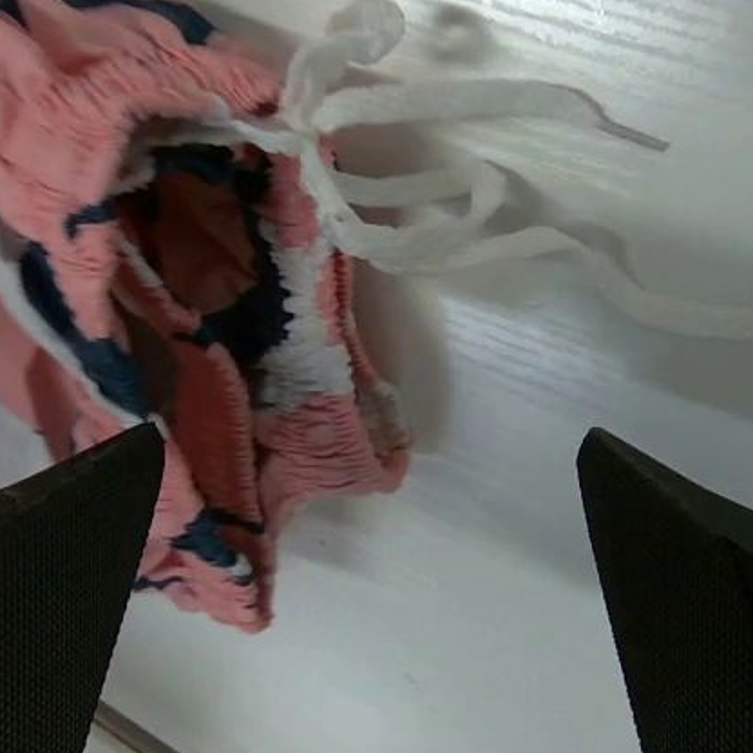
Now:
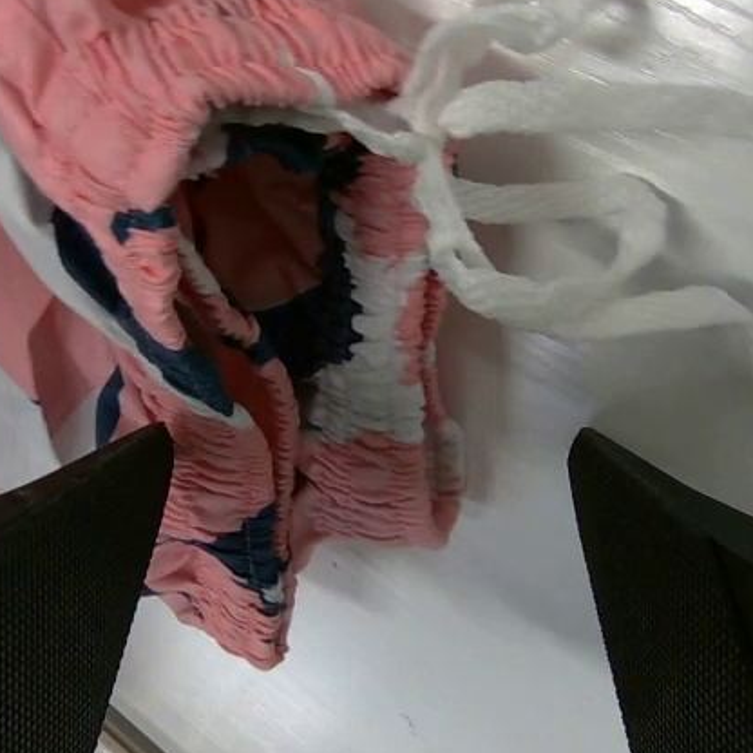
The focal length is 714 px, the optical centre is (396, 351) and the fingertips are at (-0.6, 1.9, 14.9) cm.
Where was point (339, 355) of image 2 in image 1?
[278, 337]
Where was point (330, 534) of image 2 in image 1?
[298, 494]
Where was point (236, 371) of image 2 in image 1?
[190, 362]
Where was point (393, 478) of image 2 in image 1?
[337, 429]
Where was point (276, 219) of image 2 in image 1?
[215, 237]
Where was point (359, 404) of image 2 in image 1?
[299, 374]
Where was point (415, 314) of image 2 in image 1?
[329, 285]
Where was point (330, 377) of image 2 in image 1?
[274, 358]
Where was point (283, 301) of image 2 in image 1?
[229, 303]
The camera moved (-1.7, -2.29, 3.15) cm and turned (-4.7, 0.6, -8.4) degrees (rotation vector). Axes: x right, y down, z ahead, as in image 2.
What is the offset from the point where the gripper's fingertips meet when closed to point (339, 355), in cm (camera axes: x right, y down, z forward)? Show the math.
Match in image 1: (278, 337)
Lens distortion: small
Without the rotation = (278, 337) rotated by (4.7, -0.6, 8.4) degrees = (277, 260)
Disparity in y = 260 − 355 = -95 px
Pixels from centre = 260 − 351 = -91 px
Depth = (focal length × move down − pixels from centre × move ahead) / disparity = (714 × (-2.29) − (-91) × 3.15) / (-95) = (-1635.06 − (-286.65)) / (-95) = -1348.41 / (-95) = 14.2 cm
Right of the camera = (x − centre x) × depth / focal length = (339 − 396) × 14.2 / 714 = -1.1 cm
Down from the camera = (y − centre y) × depth / focal length = (355 − 351) × 14.2 / 714 = 0.1 cm
From the fingertips = (right, down, depth) − fingertips = (-1.1, 0.1, 14.2) − (-0.6, 1.9, 14.9) = (-0.5, -1.8, -0.7) cm
Between the fingers? maybe
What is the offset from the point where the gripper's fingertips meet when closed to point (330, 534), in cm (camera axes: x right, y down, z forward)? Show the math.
Match in image 1: (298, 494)
Lens distortion: small
Without the rotation = (298, 494) rotated by (4.7, -0.6, 8.4) degrees = (276, 418)
Disparity in y = 418 − 534 = -116 px
Pixels from centre = 418 − 351 = 67 px
Depth = (focal length × move down − pixels from centre × move ahead) / disparity = (714 × (-2.29) − 67 × 3.15) / (-116) = (-1635.06 − 211.05) / (-116) = -1846.11 / (-116) = 15.9 cm
Right of the camera = (x − centre x) × depth / focal length = (330 − 396) × 15.9 / 714 = -1.5 cm
Down from the camera = (y − centre y) × depth / focal length = (534 − 351) × 15.9 / 714 = 4.1 cm
From the fingertips = (right, down, depth) − fingertips = (-1.5, 4.1, 15.9) − (-0.6, 1.9, 14.9) = (-0.9, 2.2, 1.0) cm
Between the fingers? no
